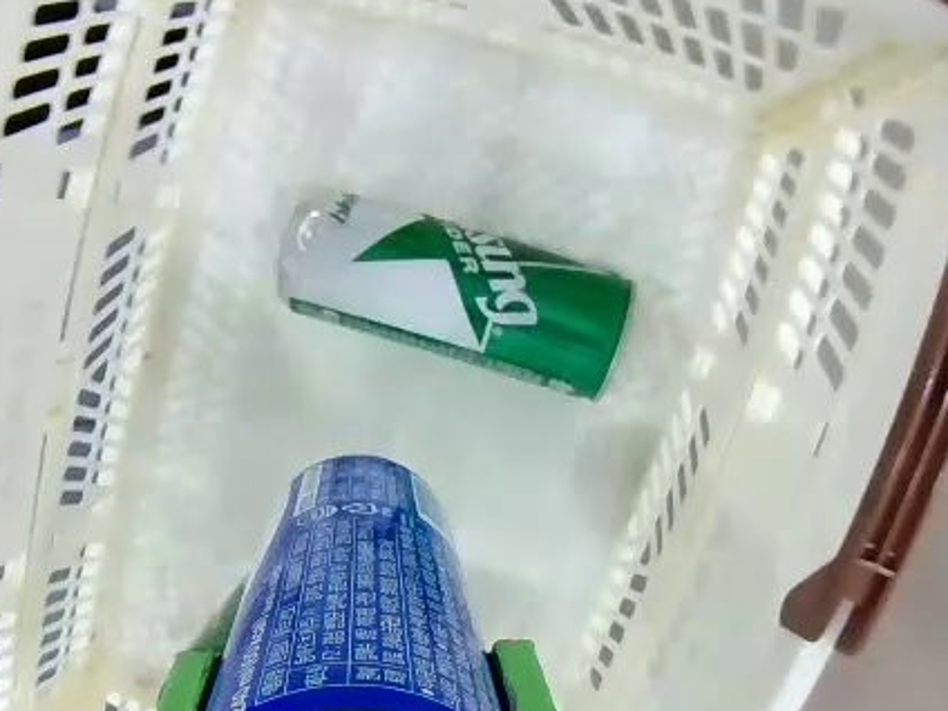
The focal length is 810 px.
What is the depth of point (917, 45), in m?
0.142
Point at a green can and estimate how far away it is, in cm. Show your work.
Pixel: (461, 296)
Opposite edges: (283, 240), (622, 341)
Apparent size = √((622 - 283)² + (341 - 240)²) = 354 px
Real size ≈ 13.3 cm
Distance = focal length · real size / apparent size = 810 · 13.3 / 354 = 30.4 cm
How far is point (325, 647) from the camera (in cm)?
11.9
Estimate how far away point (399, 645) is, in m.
0.120
